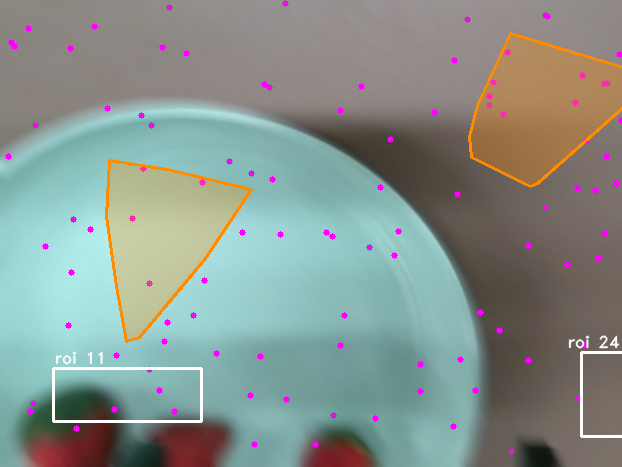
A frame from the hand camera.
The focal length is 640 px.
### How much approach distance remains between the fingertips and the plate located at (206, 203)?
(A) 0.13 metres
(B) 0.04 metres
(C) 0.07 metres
C

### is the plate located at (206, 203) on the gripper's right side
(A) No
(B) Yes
A

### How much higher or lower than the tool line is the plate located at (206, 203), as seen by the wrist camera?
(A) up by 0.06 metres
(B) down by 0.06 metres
A

